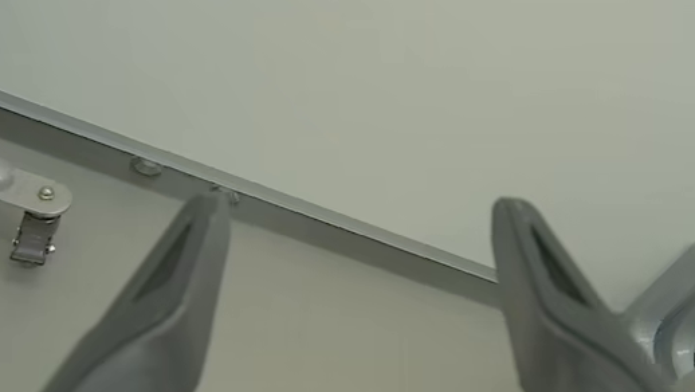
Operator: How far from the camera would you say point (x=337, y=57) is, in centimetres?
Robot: 70.5 centimetres from the camera.
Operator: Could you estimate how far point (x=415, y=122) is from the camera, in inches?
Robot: Depth: 29.5 inches.
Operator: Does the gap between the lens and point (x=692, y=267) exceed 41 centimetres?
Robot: Yes.
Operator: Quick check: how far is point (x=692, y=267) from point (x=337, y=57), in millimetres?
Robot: Close to 548 millimetres.
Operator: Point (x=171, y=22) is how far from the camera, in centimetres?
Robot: 68.5 centimetres from the camera.
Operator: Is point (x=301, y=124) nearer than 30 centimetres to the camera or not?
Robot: No.
